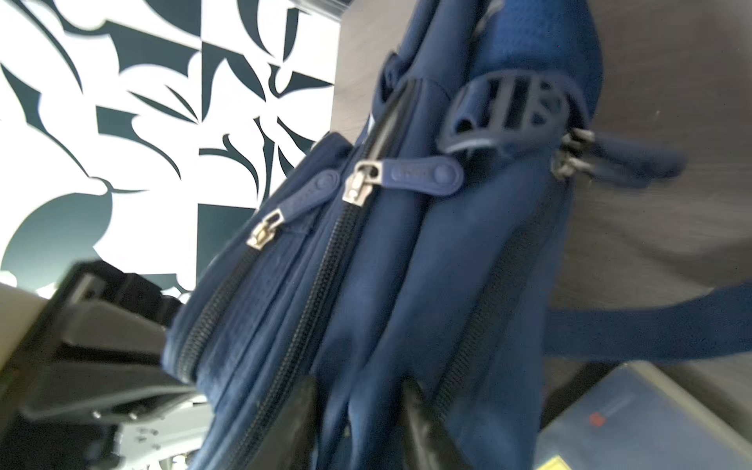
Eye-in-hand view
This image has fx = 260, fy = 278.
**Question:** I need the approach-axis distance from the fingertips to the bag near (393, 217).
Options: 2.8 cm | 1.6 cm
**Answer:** 2.8 cm

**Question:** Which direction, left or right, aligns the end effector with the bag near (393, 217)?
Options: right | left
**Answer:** right

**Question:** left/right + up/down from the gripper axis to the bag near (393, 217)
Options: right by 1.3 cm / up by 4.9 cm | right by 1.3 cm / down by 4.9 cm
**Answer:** right by 1.3 cm / up by 4.9 cm

